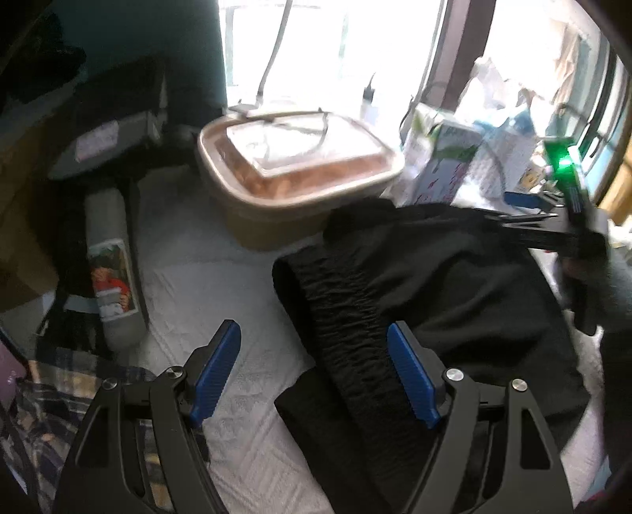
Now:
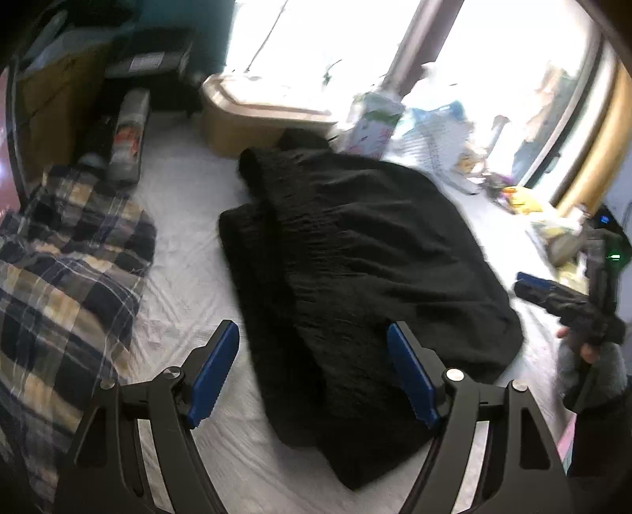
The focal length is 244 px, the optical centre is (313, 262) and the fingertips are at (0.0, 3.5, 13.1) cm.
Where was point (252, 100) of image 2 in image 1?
[277, 165]
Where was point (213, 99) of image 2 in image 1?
[219, 173]
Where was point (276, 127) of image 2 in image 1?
[318, 212]
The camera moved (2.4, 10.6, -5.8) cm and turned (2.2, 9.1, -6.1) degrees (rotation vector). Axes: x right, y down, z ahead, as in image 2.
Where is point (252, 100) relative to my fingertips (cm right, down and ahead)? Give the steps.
Match in image 1: (277, 165)
Lens distortion: too large to triangulate
Depth by eye ≈ 20.5 cm
Right of the camera ≈ -6.3 cm
Down from the camera ≈ -16.7 cm
From the fingertips = (right, down, depth) - fingertips = (-6.3, -16.7, 20.5) - (0.0, 3.5, 13.1) = (-6.3, -20.2, 7.4) cm
Between the fingers? no
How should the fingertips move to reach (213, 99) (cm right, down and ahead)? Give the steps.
Match in image 1: (219, 173)
Lens distortion: too large to triangulate
Depth by eye ≈ 18.4 cm
Right of the camera ≈ -9.7 cm
Down from the camera ≈ -15.9 cm
From the fingertips = (right, down, depth) - fingertips = (-9.7, -15.9, 18.4) - (0.0, 3.5, 13.1) = (-9.7, -19.4, 5.3) cm
Between the fingers? no
